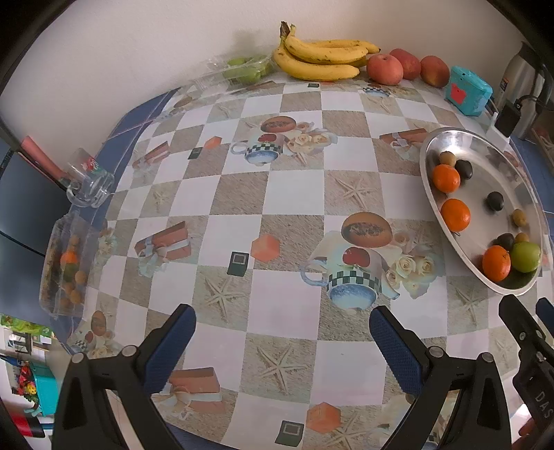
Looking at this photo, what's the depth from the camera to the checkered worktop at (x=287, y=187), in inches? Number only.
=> 9.5
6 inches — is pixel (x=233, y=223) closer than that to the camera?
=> Nope
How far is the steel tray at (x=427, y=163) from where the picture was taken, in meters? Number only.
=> 0.192
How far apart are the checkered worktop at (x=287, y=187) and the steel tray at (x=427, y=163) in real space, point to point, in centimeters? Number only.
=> 17.1
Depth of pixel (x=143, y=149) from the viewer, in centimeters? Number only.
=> 34.0
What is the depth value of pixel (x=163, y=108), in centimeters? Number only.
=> 40.5
